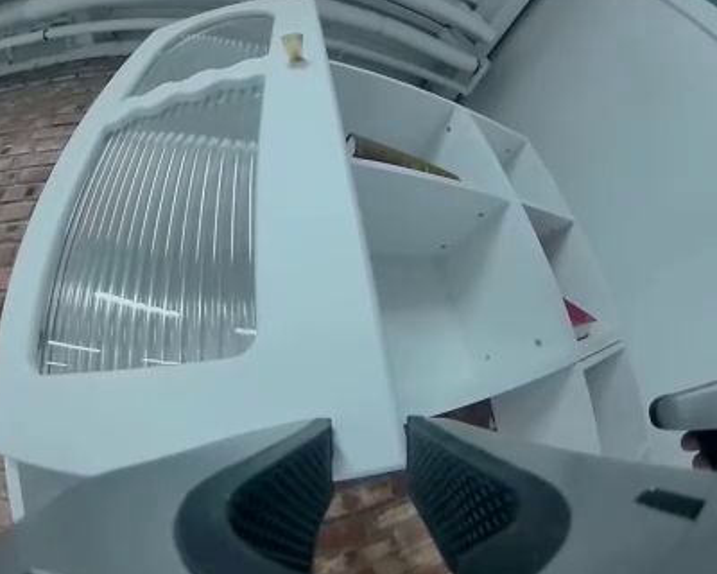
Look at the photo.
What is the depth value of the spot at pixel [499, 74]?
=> roughly 106.9 cm
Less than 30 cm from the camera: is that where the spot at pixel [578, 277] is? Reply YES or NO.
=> NO
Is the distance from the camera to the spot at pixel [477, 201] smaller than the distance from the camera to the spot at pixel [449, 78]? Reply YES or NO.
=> YES
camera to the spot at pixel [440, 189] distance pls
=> roughly 42.0 cm
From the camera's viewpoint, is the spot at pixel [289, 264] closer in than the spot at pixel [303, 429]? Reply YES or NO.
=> NO
